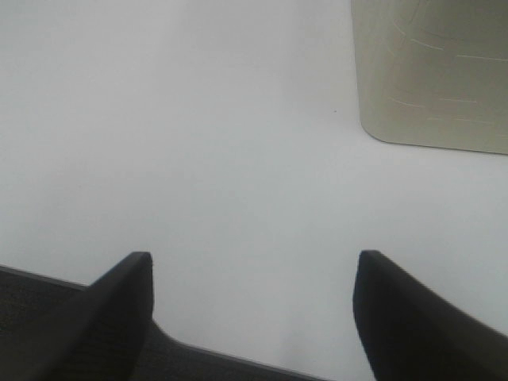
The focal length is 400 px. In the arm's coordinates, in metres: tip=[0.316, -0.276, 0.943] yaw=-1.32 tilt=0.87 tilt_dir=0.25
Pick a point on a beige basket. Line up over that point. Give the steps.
Beige basket: pixel (432, 71)
Going straight down, the gripper lands at: (247, 353)
Error right in the image ≈ 0.158 m
Error up in the image ≈ 0.213 m
Image right, in the arm's axes = (cos(yaw), sin(yaw)) = (cos(-1.32), sin(-1.32)) = (0.248, -0.969)
Image up, in the arm's axes = (-sin(yaw), cos(yaw)) = (0.969, 0.248)
Move = error right × image right + error up × image up = 0.158 × (0.248, -0.969) + 0.213 × (0.969, 0.248) = (0.246, -0.100) m
Goal = tip + move = (0.316, -0.276) + (0.246, -0.100) = (0.562, -0.376) m
Distance to move = √(0.246² + (-0.100)²) = 0.266 m
Lined up already (within 0.02 m)? 0.266 ≥ 0.02, so no
